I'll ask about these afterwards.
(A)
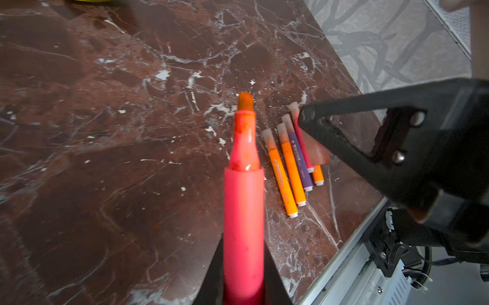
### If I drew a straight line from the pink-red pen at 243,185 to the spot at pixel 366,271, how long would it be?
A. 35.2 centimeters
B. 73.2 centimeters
A

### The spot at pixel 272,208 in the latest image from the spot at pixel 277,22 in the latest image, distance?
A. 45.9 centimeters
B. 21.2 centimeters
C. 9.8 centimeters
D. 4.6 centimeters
A

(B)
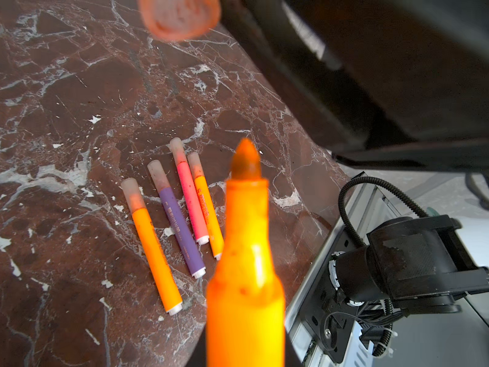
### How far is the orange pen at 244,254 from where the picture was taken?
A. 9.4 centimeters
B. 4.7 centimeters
B

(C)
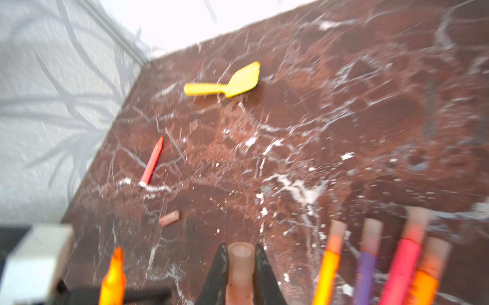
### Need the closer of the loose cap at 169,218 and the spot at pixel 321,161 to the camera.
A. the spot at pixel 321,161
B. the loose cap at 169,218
A

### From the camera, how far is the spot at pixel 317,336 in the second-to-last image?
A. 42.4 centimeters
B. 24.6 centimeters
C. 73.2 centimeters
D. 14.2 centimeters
B

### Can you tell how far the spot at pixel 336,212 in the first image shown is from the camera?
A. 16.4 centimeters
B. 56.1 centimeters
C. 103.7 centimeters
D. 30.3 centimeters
D

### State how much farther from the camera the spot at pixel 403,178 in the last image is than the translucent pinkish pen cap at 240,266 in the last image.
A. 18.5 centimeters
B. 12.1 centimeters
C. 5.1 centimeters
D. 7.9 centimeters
B

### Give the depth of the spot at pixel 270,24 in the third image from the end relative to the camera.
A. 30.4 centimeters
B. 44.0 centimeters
B

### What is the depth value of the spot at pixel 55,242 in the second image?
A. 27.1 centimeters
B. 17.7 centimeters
B

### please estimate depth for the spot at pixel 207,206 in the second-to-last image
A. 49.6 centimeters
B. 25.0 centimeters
B

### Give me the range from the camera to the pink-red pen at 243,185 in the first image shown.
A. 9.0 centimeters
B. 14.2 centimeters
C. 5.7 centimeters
C

